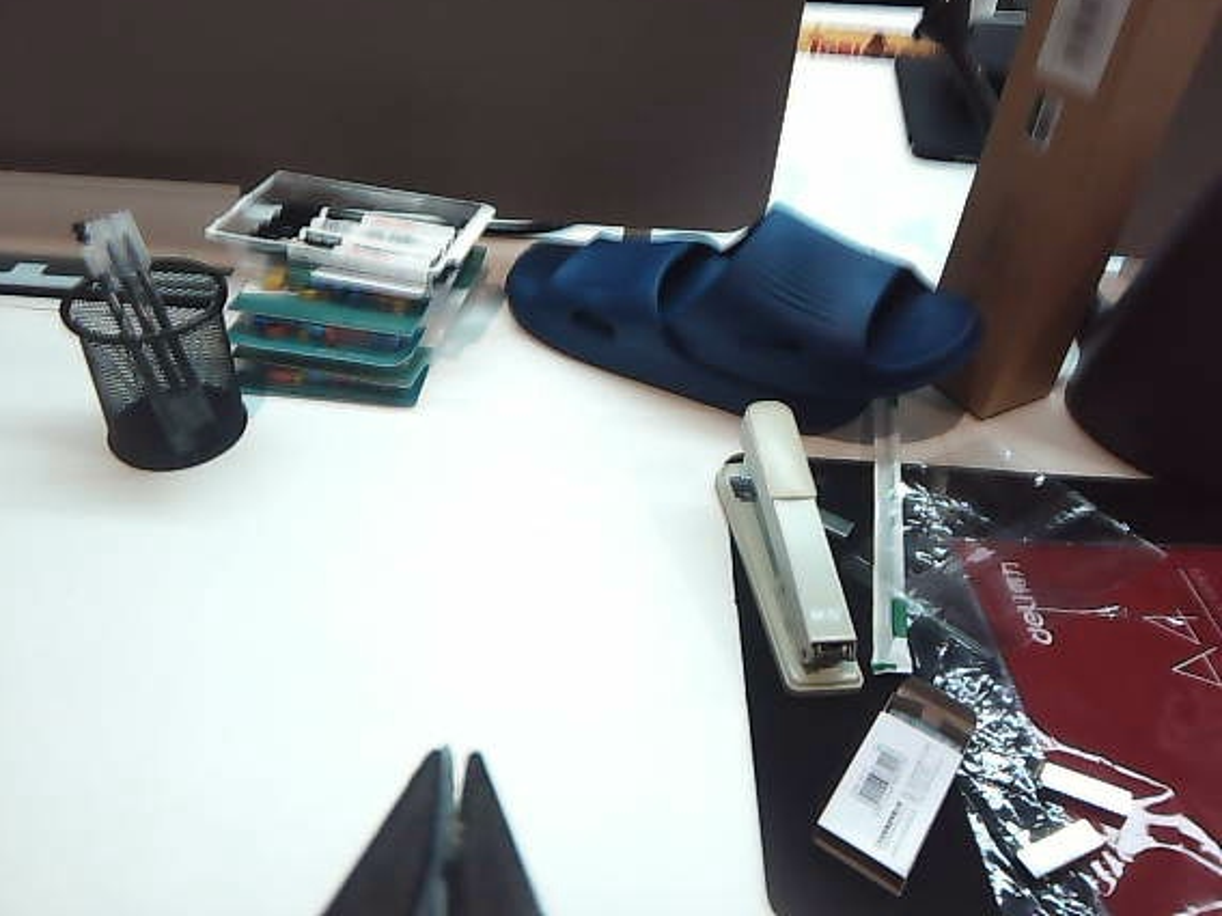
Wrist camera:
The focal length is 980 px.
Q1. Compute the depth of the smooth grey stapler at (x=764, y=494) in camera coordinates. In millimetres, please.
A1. Approximately 521 millimetres

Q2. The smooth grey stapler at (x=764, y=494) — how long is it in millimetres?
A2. Approximately 151 millimetres

